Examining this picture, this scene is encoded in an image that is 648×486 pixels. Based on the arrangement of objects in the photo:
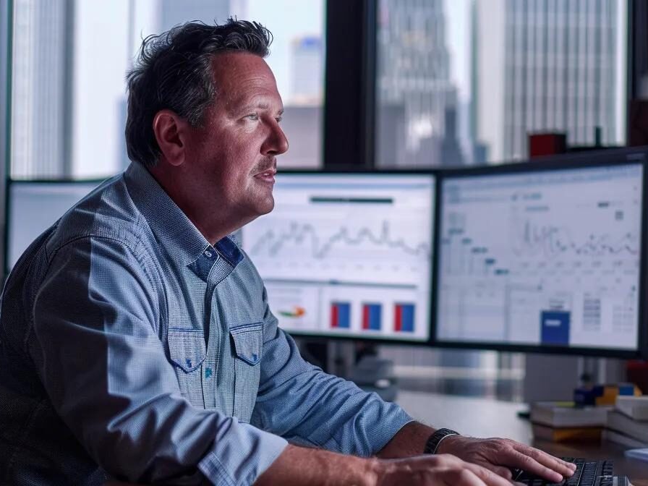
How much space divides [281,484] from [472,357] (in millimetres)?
1556

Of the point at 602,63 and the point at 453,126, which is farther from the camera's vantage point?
the point at 453,126

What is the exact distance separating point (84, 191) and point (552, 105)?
5.44 ft

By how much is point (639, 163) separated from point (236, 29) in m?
0.83

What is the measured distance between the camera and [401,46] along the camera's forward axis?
2949 millimetres

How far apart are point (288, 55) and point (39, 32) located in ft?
3.73

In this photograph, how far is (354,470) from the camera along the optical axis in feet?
3.31

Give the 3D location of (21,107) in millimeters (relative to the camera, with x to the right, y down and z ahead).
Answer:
(-1160, -520, 3417)

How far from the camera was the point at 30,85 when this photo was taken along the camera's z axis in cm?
345

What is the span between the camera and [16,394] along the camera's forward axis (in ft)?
4.01

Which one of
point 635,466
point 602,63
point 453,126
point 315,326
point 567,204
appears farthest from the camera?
point 453,126

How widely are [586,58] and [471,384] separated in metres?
1.18

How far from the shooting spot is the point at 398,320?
215cm

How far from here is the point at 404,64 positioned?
293 cm

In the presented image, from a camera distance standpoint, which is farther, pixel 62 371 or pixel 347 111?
pixel 347 111

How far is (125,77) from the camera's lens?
5.05 feet

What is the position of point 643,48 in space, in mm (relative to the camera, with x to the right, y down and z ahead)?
(880, -535, 2443)

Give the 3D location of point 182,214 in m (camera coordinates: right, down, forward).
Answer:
(-0.21, -0.04, 1.33)

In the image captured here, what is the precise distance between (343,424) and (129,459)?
53 cm

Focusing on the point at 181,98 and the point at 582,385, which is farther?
the point at 582,385

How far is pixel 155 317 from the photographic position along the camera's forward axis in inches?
46.9

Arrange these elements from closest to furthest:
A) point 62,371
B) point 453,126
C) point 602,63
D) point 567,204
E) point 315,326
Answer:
point 62,371
point 567,204
point 315,326
point 602,63
point 453,126

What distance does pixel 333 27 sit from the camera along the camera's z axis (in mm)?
2812
